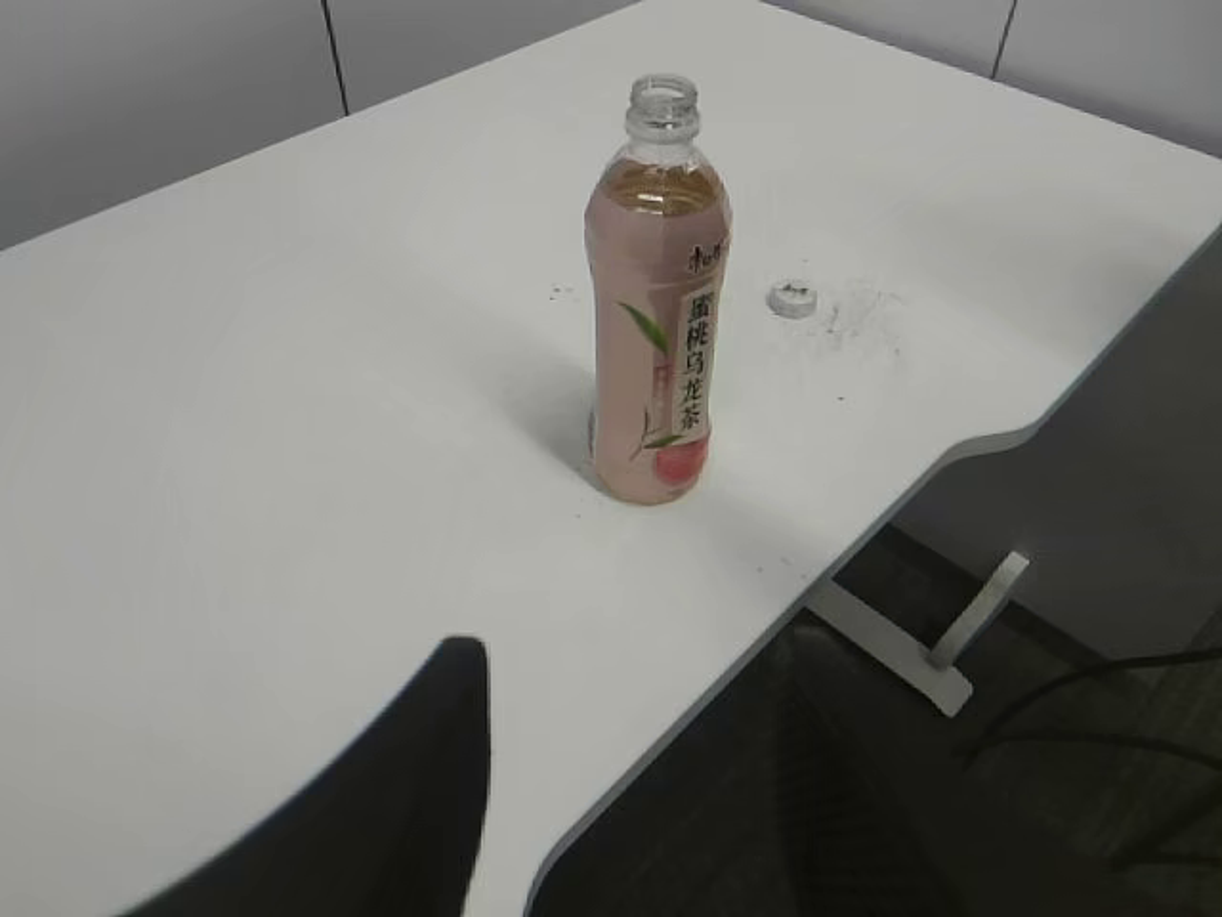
Test: the bottle width greater than 10 cm?
=> No.
Give the true size of the bottle along its longest axis. (in cm)
=> close to 20.3 cm
